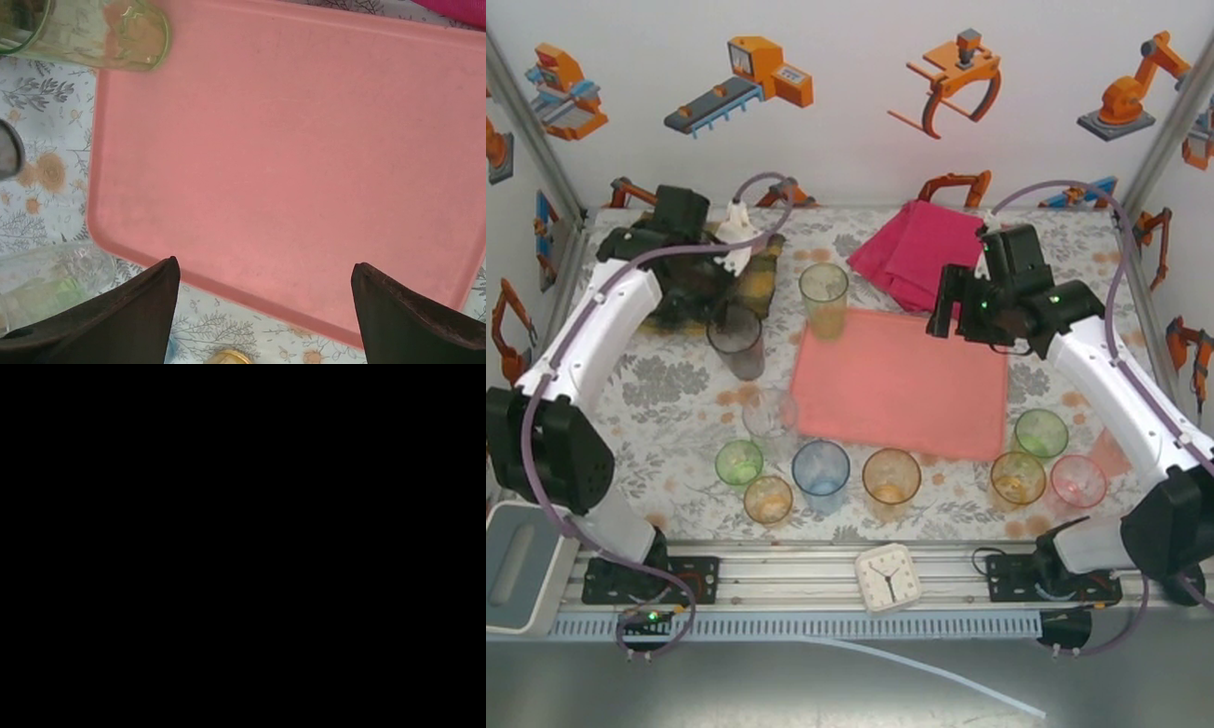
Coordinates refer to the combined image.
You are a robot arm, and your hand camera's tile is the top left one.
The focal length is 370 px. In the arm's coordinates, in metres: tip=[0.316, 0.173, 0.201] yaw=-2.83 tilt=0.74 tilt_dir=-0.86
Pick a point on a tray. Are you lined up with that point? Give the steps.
Tray: at (314, 158)
Going straight down, the gripper lands at: (340, 205)
Error right in the image ~ -0.024 m
Error up in the image ~ 0.040 m
Image right, in the arm's axes = (cos(yaw), sin(yaw)) = (cos(-2.83), sin(-2.83)) = (-0.952, -0.307)
Image up, in the arm's axes = (-sin(yaw), cos(yaw)) = (0.307, -0.952)
Move = error right * image right + error up * image up = -0.024 * (-0.952, -0.307) + 0.040 * (0.307, -0.952) = (0.035, -0.031) m
New position = tip + move = (0.316, 0.173) + (0.035, -0.031) = (0.351, 0.142) m
Length of the move = sqrt(0.035**2 + (-0.031)**2) = 0.047 m
Lined up (within 0.02 m)? 0.047 >= 0.02, so no
